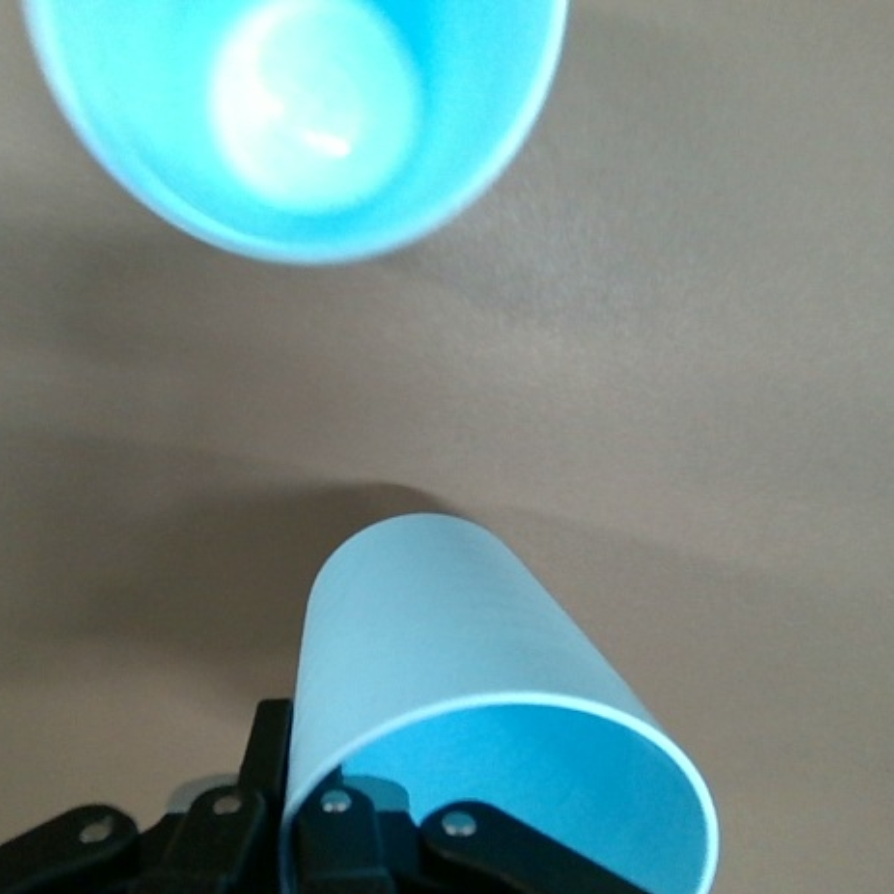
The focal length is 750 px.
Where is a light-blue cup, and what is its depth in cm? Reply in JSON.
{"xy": [292, 130], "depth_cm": 18.5}
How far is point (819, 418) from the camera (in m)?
0.209
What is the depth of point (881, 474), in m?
0.213
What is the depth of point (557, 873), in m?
0.097
